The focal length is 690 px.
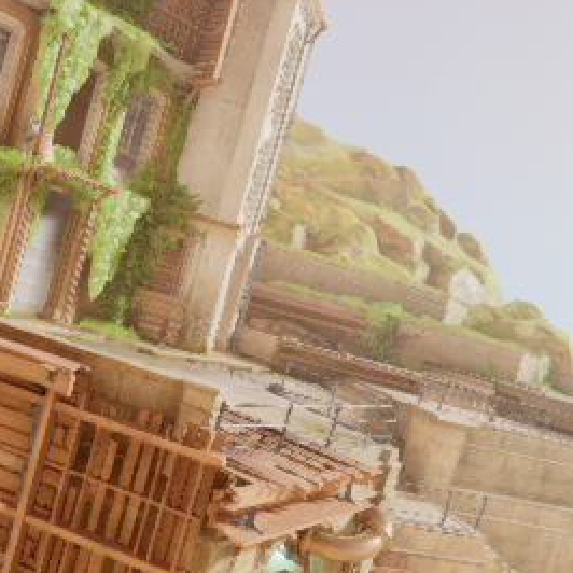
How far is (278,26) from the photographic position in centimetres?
2341

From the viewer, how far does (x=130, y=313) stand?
74.4 ft

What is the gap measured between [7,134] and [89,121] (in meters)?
2.91

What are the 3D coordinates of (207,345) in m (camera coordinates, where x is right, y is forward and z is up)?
(-2.76, 23.17, -2.03)

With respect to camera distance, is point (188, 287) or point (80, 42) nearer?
point (80, 42)

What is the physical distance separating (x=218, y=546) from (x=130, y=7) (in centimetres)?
1834

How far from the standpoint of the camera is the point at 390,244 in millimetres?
39190

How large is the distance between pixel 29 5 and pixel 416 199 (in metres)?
28.7

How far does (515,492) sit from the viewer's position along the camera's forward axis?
75.1ft

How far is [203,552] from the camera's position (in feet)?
33.4

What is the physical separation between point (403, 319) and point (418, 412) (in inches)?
359

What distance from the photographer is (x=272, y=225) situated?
1313 inches

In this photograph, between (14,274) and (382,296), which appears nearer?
(14,274)

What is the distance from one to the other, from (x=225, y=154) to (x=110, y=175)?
13.0 ft

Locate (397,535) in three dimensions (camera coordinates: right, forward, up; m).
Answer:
(2.70, 17.56, -6.28)

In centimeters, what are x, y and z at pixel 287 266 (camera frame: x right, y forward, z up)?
(-11, 2940, 83)

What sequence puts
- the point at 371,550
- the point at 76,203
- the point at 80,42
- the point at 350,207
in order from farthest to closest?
the point at 350,207 > the point at 76,203 > the point at 80,42 > the point at 371,550

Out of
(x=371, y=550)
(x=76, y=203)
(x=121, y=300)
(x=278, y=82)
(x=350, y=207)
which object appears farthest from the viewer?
(x=350, y=207)

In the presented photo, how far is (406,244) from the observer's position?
39.1 meters

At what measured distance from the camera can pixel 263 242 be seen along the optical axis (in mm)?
26137

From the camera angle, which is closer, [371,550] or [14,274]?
[371,550]

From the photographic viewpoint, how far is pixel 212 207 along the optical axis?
76.6 ft

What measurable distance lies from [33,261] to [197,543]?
12707 mm
